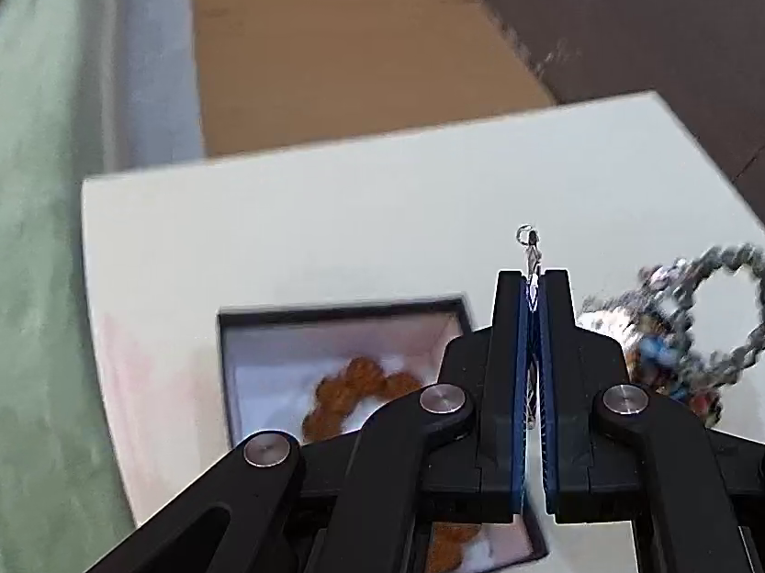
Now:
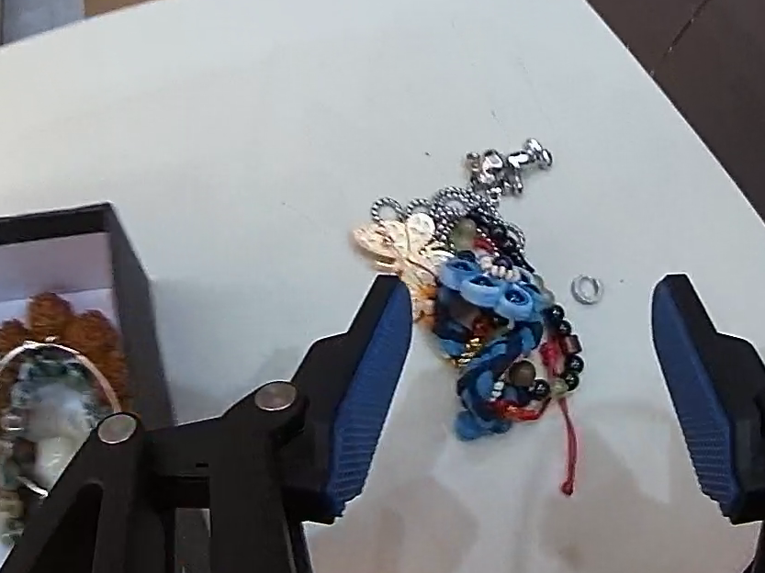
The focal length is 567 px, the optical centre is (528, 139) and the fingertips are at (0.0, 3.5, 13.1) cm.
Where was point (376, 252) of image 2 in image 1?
[593, 331]
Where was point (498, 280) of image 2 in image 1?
[676, 353]
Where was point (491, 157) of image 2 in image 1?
[658, 271]
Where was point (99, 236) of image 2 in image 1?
[435, 319]
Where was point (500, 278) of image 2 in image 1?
[677, 352]
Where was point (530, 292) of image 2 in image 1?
[698, 359]
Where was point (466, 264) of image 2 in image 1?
[657, 341]
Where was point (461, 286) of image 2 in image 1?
[658, 355]
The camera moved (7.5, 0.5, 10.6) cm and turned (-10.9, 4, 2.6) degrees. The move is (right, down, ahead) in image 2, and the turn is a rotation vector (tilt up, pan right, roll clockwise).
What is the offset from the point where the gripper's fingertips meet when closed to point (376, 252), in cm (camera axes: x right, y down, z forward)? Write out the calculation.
In image 1: (593, 331)
Lens distortion: small
Corrected for the turn = (593, 331) rotated by (10.9, -4, -2.6) degrees = (557, 214)
Disparity in x = 557 - 376 = 181 px
Pixels from centre = 557 - 528 = 29 px
Depth = (focal length · move right - pixels from centre · move ahead) / disparity = (567 · 7.5 - 29 · 10.6) / 181 = (4252.5 - 307.4) / 181 = 3945.1 / 181 = 21.8 cm
Right of the camera ≈ -6.1 cm
Down from the camera ≈ 4.5 cm
From the fingertips = (right, down, depth) - fingertips = (-6.1, 4.5, 21.8) - (0.0, 3.5, 13.1) = (-6.1, 1.0, 8.7) cm
Between the fingers? no
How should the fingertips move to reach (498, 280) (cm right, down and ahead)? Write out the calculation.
In image 1: (676, 353)
Lens distortion: too large to triangulate
Depth by eye ≈ 19.9 cm
Right of the camera = (x - centre x) · depth / focal length = (498 - 528) · 19.9 / 567 = -1.1 cm
Down from the camera = (y - centre y) · depth / focal length = (280 - 139) · 19.9 / 567 = 4.9 cm
From the fingertips = (right, down, depth) - fingertips = (-1.1, 4.9, 19.9) - (0.0, 3.5, 13.1) = (-1.1, 1.4, 6.8) cm
Between the fingers? no
